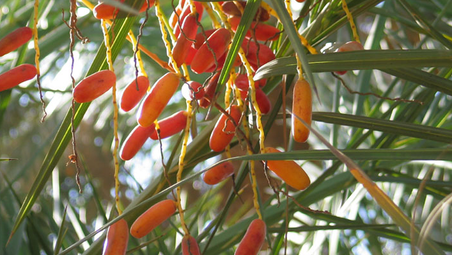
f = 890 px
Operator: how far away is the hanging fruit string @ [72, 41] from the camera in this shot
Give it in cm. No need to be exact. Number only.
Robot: 48
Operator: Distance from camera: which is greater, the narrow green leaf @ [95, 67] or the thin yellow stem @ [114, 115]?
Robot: narrow green leaf
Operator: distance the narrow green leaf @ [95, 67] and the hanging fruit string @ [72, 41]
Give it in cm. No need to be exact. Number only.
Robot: 5
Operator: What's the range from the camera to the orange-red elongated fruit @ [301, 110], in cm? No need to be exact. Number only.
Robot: 43
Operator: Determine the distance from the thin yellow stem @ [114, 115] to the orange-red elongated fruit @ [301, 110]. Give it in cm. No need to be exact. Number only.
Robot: 10
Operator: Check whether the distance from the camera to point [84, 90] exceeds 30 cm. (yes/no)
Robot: Yes.
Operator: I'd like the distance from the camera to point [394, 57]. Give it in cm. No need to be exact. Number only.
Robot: 43
